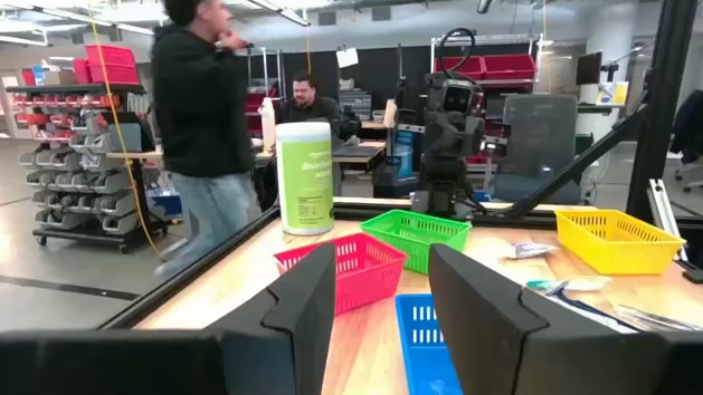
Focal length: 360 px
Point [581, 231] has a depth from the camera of 55.9 centimetres.
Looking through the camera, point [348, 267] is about 54.8 centimetres away.
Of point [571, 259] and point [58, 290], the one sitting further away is point [58, 290].
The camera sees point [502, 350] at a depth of 6.5 centimetres.
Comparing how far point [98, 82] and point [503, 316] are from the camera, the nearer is point [503, 316].
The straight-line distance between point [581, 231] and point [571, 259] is 5.1 centimetres.
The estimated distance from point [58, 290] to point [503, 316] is 289.5 centimetres.
